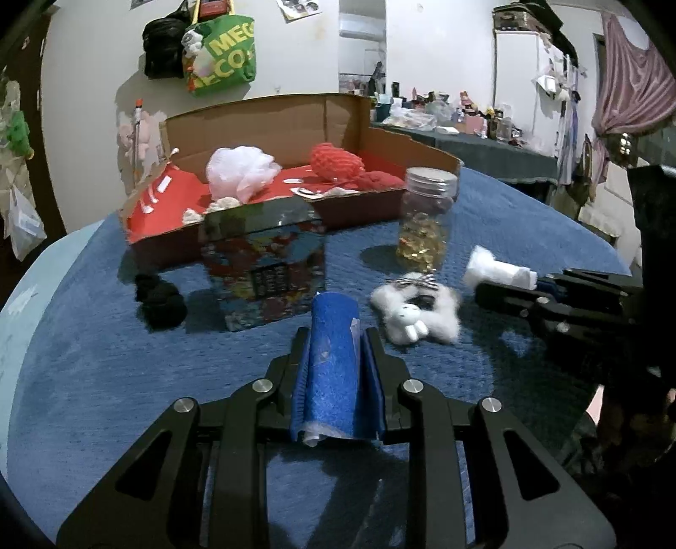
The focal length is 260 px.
What's the spatial distance between the white plush toy @ x=407, y=323 and the cardboard box @ x=264, y=250? -> 8.7 centimetres
Hey, how wide's the cardboard box @ x=264, y=250? -> 6.6 centimetres
